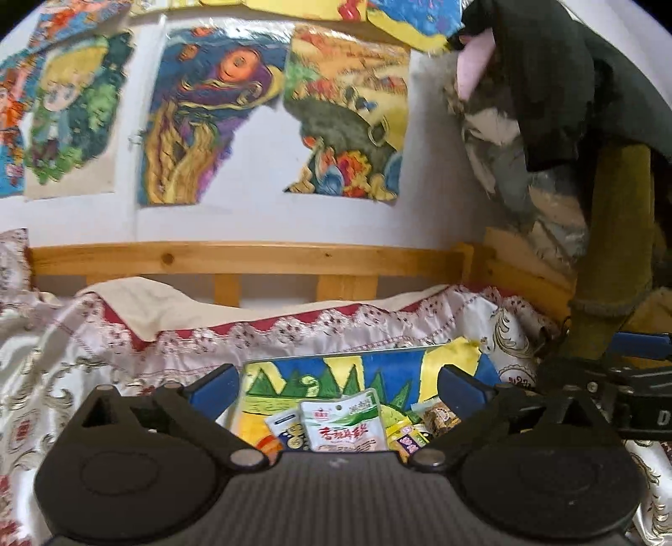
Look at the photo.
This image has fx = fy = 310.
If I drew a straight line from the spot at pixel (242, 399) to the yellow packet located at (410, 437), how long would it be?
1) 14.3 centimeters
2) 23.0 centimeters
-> 2) 23.0 centimeters
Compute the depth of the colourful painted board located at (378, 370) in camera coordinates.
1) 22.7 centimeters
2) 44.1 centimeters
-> 2) 44.1 centimeters
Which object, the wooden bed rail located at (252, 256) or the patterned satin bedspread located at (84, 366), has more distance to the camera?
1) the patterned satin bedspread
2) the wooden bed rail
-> 2) the wooden bed rail
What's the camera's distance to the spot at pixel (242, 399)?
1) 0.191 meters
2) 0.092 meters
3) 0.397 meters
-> 3) 0.397 meters
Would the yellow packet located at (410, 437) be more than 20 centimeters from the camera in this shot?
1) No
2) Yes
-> 2) Yes
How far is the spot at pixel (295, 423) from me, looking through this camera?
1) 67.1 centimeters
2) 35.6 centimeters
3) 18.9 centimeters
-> 2) 35.6 centimeters
